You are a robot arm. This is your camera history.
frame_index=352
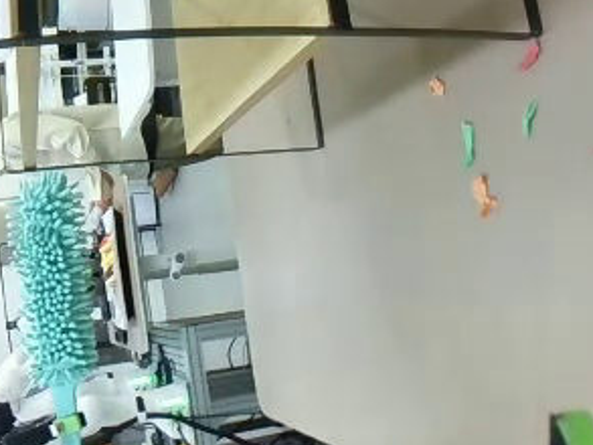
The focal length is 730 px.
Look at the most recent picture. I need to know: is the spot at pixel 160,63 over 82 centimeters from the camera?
Yes.
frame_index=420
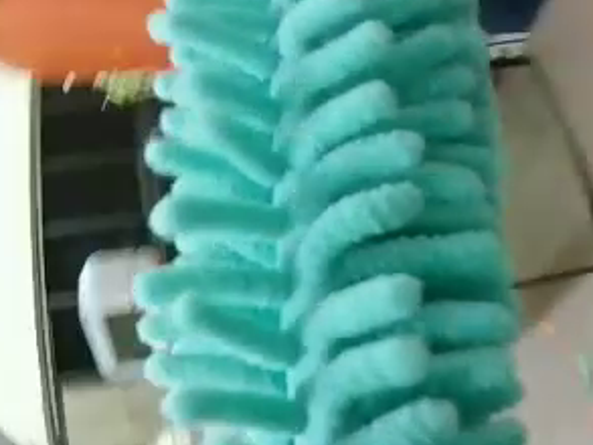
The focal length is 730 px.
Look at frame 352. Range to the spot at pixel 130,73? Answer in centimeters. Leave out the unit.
221
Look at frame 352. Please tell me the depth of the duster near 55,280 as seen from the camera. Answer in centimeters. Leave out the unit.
89
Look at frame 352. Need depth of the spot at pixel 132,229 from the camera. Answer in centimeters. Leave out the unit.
233
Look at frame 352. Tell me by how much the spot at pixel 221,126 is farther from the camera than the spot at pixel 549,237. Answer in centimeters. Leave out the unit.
18
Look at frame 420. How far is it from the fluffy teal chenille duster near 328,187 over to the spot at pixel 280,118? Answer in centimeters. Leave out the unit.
2
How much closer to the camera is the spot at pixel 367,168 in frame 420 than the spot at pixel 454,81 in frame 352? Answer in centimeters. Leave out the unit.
46
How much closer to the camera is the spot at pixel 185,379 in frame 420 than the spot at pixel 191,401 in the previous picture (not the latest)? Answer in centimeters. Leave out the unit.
226
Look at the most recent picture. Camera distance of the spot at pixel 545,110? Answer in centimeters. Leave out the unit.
60
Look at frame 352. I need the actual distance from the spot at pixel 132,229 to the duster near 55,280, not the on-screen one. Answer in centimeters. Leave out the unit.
146
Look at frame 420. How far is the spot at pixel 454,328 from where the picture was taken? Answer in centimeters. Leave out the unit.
12
